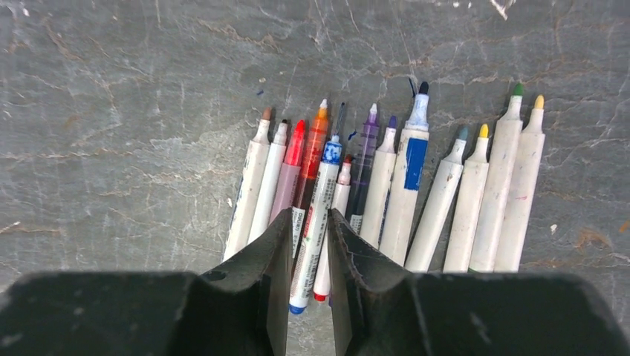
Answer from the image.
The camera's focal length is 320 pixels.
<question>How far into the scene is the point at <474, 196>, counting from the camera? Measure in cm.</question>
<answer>17.6 cm.</answer>
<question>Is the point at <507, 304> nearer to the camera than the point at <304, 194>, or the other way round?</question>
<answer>The point at <507, 304>.</answer>
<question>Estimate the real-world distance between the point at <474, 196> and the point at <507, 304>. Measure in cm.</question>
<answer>15.9 cm.</answer>
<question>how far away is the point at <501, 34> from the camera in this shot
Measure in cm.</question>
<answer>17.4 cm.</answer>
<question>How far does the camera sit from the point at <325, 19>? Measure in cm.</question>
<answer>17.9 cm.</answer>
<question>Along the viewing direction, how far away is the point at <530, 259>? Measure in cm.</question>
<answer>18.7 cm.</answer>
